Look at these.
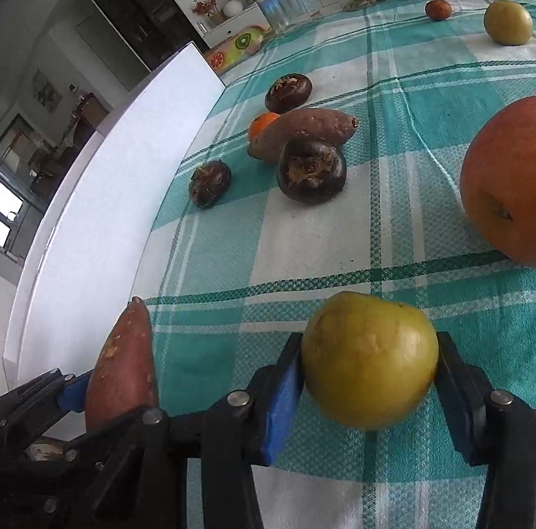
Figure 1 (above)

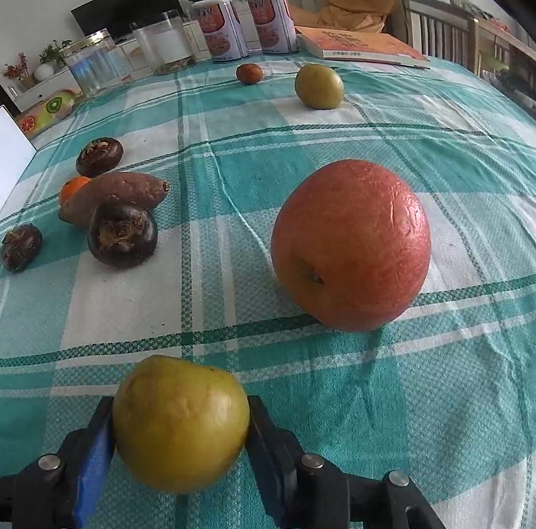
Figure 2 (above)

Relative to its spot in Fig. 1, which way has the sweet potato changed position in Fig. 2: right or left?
left
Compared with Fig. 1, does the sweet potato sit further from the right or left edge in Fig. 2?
right
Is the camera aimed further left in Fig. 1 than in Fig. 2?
yes
